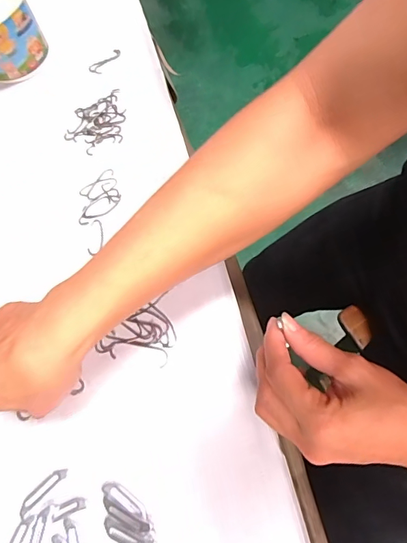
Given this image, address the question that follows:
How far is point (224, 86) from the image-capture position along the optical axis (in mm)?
1418

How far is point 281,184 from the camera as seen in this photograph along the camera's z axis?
0.838 ft

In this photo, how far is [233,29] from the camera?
1.497 metres

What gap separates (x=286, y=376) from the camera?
259mm

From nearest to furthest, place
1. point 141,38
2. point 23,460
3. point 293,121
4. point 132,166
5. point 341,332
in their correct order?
point 293,121
point 23,460
point 132,166
point 141,38
point 341,332

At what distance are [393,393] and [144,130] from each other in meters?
0.341

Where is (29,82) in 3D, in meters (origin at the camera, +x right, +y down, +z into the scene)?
(-0.188, -0.214, 0.490)

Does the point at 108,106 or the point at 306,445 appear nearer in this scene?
the point at 306,445

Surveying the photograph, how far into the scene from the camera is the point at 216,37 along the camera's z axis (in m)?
1.503

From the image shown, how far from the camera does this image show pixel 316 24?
1.423 metres

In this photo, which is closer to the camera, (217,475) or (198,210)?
(198,210)

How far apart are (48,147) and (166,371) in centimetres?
26.8

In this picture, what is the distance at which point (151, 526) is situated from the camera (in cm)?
31.6

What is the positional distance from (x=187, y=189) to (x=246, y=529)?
233mm

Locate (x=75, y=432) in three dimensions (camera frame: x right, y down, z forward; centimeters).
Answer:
(-9.3, 12.0, 35.2)

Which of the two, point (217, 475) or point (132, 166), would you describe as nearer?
point (217, 475)

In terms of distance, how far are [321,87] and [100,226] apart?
254 mm

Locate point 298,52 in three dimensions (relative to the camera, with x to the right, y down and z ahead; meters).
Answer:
(0.353, -0.802, 1.434)

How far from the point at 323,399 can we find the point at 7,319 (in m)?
0.212

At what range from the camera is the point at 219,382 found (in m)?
0.339

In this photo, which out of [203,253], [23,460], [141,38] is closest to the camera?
[203,253]

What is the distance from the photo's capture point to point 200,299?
36.6 cm
